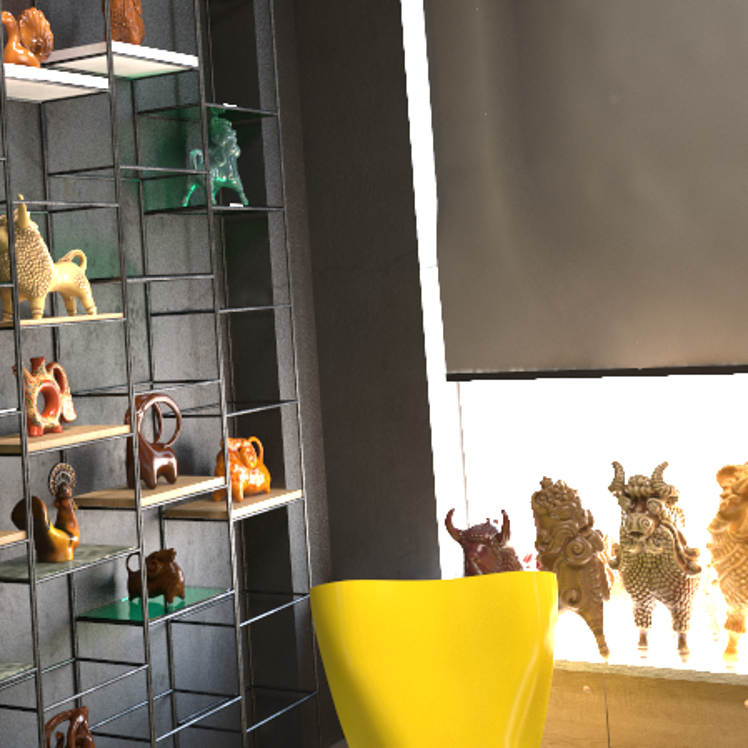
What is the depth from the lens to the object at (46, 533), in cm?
415.5
